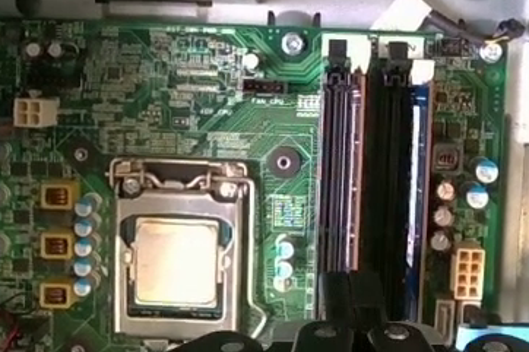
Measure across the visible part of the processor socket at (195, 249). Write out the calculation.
Physical span ≈ 4.6 cm
Edge pixels: (116, 249), (241, 249)
Apparent span = 241 - 116 = 125 px
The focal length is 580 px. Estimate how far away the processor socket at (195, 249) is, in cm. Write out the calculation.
Depth = focal length × physical span / apparent span = 580 × 4.6 / 125 = 21.3 cm
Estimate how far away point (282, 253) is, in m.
0.206
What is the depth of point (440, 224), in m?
0.202
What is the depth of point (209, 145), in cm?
21.2
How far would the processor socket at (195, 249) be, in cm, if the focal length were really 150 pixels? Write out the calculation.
Depth = focal length × physical span / apparent span = 150 × 4.6 / 125 = 5.5 cm
